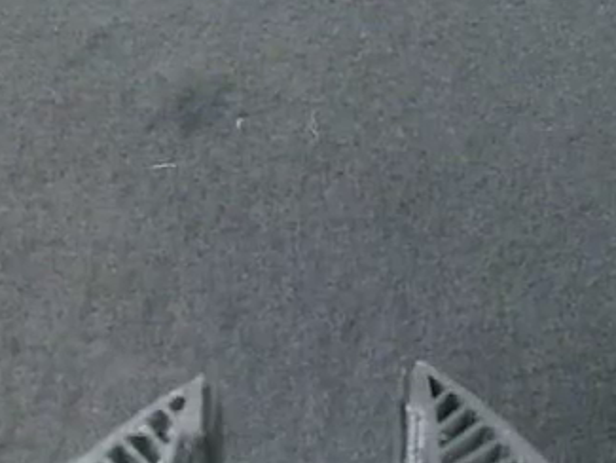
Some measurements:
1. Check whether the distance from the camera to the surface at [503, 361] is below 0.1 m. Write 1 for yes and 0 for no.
0
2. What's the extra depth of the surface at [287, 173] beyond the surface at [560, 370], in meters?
about 0.039 m
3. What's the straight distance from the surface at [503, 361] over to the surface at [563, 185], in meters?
about 0.052 m
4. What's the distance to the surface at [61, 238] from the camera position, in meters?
about 0.235 m
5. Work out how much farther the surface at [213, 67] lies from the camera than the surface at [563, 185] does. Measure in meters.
about 0.036 m
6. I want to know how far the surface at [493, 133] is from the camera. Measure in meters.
about 0.236 m
